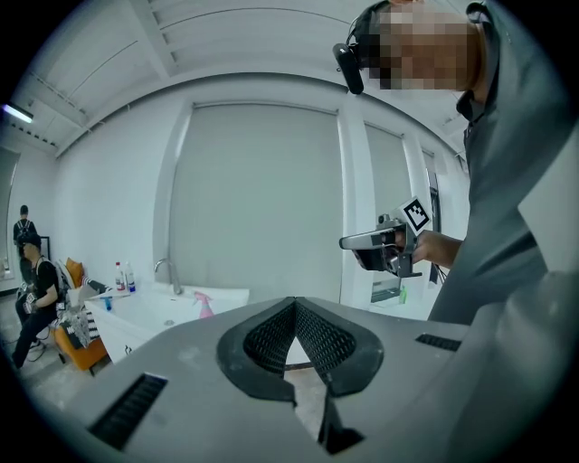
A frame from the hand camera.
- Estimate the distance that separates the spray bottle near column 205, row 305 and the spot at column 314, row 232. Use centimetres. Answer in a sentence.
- distance from the spray bottle near column 205, row 305 to the spot at column 314, row 232 is roughly 90.9 centimetres
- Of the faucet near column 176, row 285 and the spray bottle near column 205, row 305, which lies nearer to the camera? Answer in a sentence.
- In the depth comparison of the faucet near column 176, row 285 and the spray bottle near column 205, row 305, the closer one is the spray bottle.
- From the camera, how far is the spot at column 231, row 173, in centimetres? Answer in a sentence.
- The distance between the lens and the spot at column 231, row 173 is 105.1 centimetres.
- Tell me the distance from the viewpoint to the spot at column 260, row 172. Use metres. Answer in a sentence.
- Looking through the camera, the spot at column 260, row 172 is about 1.085 metres away.
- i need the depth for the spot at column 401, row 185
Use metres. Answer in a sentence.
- In this image, the depth of the spot at column 401, row 185 is roughly 1.289 metres.
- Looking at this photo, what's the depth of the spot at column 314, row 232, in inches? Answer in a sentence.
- The spot at column 314, row 232 sits 44.6 inches from the camera.
